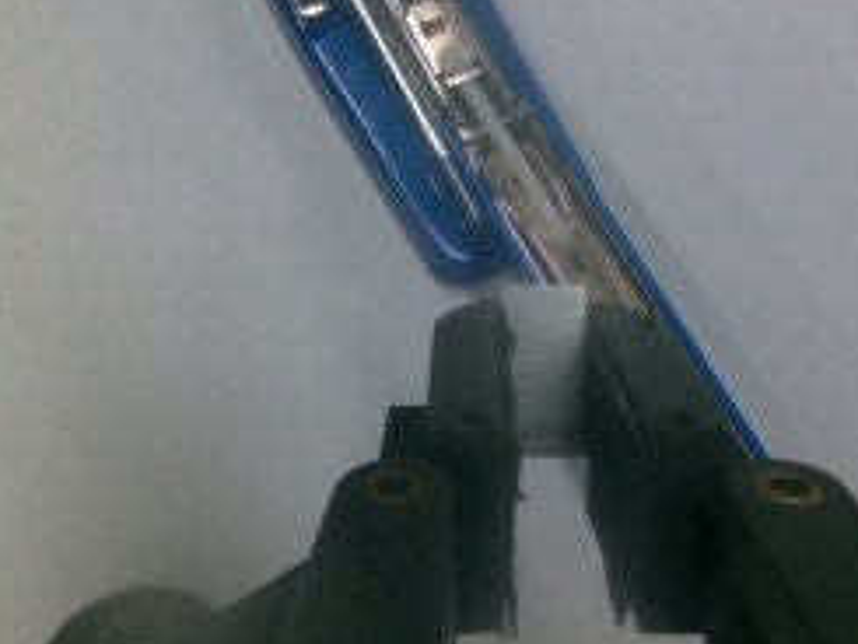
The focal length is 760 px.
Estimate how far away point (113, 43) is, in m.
0.221
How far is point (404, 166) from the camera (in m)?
0.201
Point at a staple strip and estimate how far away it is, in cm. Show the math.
Location: (541, 372)
Edges: (542, 285), (542, 456)
Size in the image = 456 - 285 = 171 px
True size ≈ 2.2 cm
Distance from the camera = focal length · true size / size in the image = 760 · 2.2 / 171 = 9.8 cm
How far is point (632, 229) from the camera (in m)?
0.210
